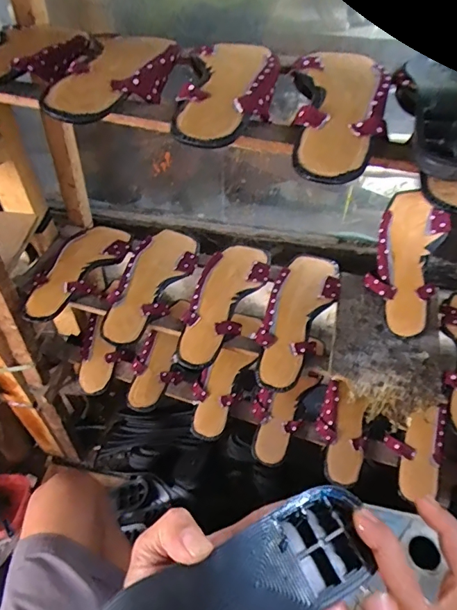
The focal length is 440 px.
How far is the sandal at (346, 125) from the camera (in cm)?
41.2
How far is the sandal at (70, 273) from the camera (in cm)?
68.9
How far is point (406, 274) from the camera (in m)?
0.622
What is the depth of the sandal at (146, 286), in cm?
65.7
